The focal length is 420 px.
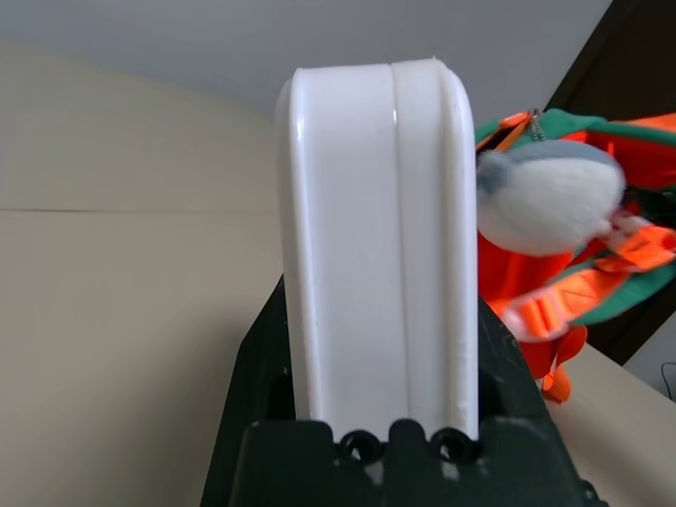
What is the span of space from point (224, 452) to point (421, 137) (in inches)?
2.31

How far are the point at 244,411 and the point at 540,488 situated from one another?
4.6 cm

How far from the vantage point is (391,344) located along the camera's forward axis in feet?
0.22

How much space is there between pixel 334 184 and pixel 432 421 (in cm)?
4.2

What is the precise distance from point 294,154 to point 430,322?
0.113ft

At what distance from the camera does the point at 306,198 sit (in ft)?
0.21

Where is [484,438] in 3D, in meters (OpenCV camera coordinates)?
(0.022, 0.027, 0.062)

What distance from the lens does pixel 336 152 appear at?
65 millimetres

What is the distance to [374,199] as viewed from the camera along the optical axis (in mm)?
65

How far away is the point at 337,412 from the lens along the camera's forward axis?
6.9cm

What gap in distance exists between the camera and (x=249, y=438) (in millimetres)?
63

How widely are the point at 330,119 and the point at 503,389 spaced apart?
54 millimetres

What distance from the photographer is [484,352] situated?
7.8cm

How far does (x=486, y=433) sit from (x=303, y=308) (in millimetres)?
34

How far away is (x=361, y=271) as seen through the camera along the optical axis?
0.218ft

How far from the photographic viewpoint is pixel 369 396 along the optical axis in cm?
6.9

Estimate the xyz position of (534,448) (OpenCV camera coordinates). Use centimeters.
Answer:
(2.9, 2.8, 6.0)

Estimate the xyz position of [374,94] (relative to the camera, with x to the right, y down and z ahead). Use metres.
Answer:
(0.006, -0.026, 0.066)
